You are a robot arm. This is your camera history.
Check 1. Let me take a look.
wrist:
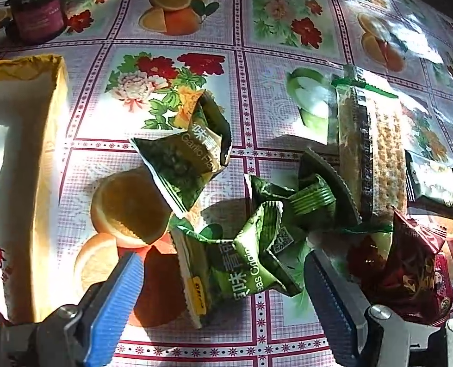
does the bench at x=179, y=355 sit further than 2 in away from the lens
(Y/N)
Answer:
Y
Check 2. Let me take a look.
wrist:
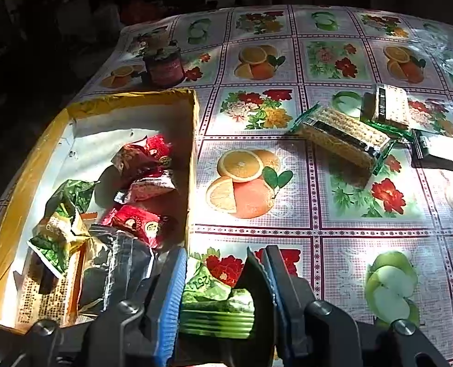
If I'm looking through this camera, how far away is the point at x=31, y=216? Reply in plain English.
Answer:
Measured from the camera, the point at x=31, y=216 is 9.8 in away.
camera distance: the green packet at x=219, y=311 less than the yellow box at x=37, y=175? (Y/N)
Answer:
Y
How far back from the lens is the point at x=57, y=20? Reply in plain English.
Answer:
The camera sees the point at x=57, y=20 at a depth of 79.7 in.
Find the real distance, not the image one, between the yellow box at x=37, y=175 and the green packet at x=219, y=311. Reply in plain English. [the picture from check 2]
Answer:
The 3D distance between the yellow box at x=37, y=175 and the green packet at x=219, y=311 comes to 11.1 in.
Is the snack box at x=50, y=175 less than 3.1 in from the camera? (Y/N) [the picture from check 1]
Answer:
N
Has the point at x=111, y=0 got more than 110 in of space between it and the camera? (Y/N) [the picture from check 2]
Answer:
N
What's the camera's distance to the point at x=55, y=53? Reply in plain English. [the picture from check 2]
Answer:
The point at x=55, y=53 appears at a camera distance of 61.9 in.
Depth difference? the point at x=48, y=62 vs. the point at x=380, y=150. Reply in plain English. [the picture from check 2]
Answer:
The point at x=48, y=62 is farther from the camera than the point at x=380, y=150 by 50.4 in.
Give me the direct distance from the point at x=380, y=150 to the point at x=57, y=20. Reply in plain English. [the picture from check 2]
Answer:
Measured in 3D, the distance from the point at x=380, y=150 to the point at x=57, y=20 is 115.1 in.
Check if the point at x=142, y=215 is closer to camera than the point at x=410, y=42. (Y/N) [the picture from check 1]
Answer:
Y
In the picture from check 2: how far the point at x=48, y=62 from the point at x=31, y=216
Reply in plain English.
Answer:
distance from the point at x=48, y=62 to the point at x=31, y=216 is roughly 72.4 in
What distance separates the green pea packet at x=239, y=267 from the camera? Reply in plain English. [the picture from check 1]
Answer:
The range from the camera to the green pea packet at x=239, y=267 is 4.7 in.
